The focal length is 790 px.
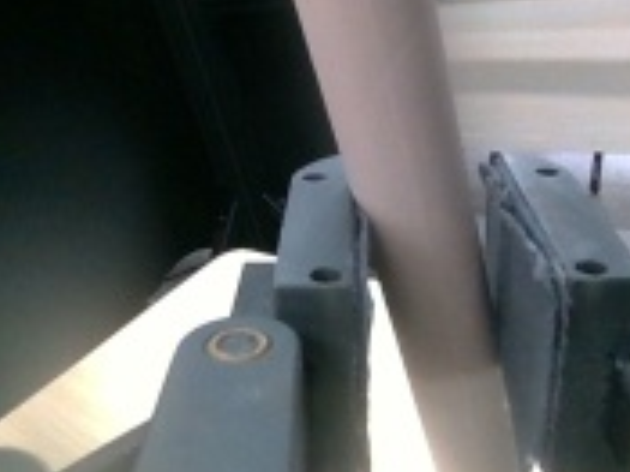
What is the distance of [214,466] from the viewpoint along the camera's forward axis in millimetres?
59

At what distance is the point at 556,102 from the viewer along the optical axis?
1642 millimetres

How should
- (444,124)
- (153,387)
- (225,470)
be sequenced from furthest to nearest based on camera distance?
(153,387)
(444,124)
(225,470)

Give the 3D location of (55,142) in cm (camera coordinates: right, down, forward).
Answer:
(-49.9, -18.4, 153.3)

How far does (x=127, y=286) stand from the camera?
1697 millimetres

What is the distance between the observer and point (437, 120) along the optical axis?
8.6 cm

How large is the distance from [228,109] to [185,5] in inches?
8.97

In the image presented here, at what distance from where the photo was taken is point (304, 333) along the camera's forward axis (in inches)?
3.19

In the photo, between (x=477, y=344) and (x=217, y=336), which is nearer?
(x=217, y=336)

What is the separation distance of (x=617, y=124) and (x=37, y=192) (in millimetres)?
1167

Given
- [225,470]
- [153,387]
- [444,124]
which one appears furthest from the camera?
[153,387]

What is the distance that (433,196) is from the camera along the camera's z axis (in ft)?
0.294

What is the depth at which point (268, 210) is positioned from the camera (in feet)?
5.612

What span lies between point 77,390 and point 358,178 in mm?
612

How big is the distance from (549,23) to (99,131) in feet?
3.097

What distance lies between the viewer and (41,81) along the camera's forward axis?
4.914 feet

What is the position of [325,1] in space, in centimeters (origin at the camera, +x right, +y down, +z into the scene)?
(0.1, -2.4, 8.0)

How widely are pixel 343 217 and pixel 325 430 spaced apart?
25 millimetres

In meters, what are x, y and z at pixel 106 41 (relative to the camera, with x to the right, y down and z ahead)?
(-0.423, -0.398, 1.593)

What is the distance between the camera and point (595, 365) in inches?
3.10

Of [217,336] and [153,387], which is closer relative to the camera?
[217,336]

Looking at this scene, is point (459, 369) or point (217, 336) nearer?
point (217, 336)

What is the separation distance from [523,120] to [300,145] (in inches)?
20.29
